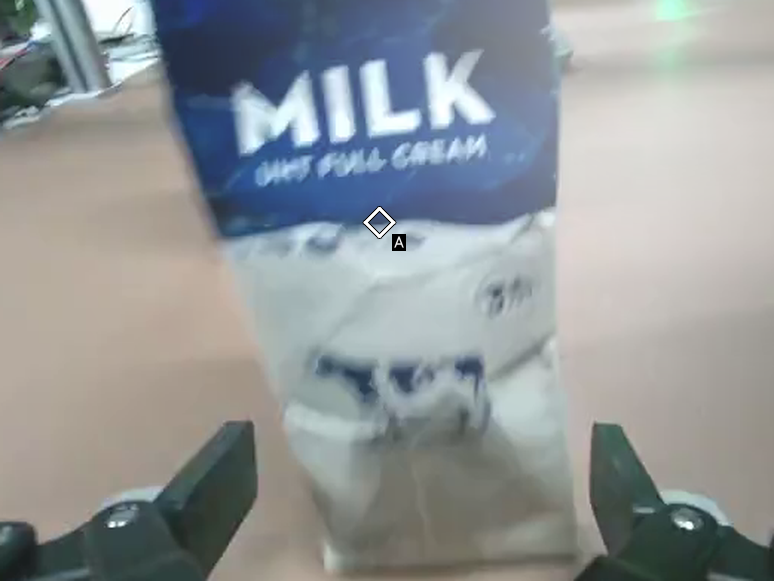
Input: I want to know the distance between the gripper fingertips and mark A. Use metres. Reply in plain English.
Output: From the fingertips, the distance to mark A comes to 0.065 m.
